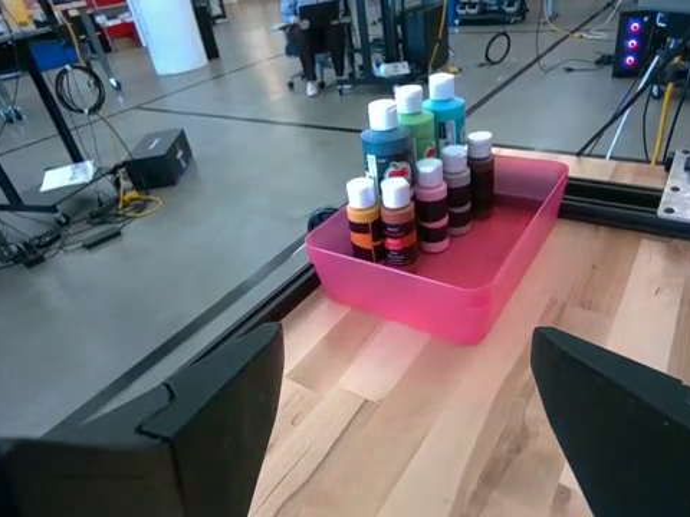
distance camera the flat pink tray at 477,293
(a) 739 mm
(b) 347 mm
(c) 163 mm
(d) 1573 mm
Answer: b
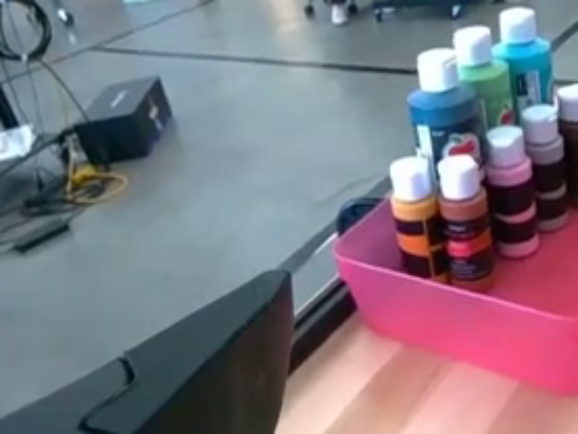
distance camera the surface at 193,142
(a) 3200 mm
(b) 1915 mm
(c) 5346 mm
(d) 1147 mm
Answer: a
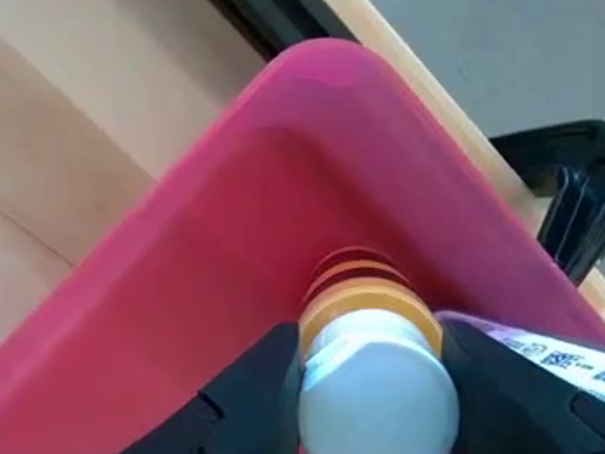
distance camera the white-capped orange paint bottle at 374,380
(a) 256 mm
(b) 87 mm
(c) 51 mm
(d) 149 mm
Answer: b
